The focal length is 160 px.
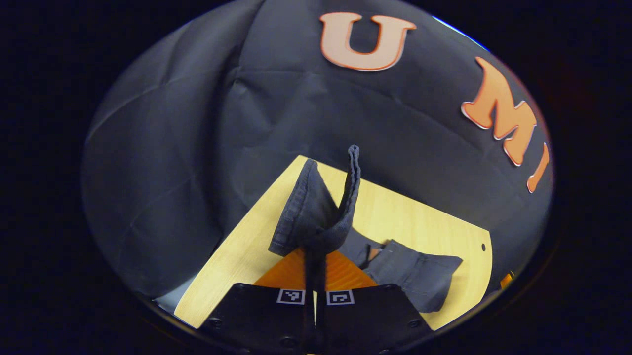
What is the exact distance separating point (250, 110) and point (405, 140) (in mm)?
570

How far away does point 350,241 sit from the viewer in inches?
14.08

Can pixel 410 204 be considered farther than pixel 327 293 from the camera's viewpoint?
Yes

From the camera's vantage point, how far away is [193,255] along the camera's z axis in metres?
0.51

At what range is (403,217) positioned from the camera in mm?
465

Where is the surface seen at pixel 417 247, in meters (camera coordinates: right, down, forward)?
(0.319, 0.235, 0.372)

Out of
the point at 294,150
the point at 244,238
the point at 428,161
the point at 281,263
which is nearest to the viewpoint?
the point at 281,263

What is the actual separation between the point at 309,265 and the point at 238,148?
62.8 centimetres

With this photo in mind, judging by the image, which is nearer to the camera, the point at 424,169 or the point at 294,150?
the point at 424,169

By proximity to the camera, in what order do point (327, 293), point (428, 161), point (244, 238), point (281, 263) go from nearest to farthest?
point (327, 293) < point (281, 263) < point (244, 238) < point (428, 161)

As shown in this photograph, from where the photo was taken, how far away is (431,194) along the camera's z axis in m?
0.52

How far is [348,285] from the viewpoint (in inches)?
2.95

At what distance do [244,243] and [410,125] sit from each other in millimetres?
577

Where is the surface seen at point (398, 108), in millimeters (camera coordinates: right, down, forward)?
(245, -241, 371)

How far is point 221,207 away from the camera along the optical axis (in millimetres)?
633

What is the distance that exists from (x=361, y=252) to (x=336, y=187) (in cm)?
25.8

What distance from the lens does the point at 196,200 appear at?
0.47 metres

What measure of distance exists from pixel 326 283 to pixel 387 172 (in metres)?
0.56

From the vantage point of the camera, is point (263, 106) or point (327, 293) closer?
point (327, 293)

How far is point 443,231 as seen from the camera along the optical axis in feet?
1.42

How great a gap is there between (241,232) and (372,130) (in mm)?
503

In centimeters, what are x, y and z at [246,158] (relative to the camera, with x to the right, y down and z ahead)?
(-30.6, -11.6, 65.0)

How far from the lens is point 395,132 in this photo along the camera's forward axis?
0.43 m
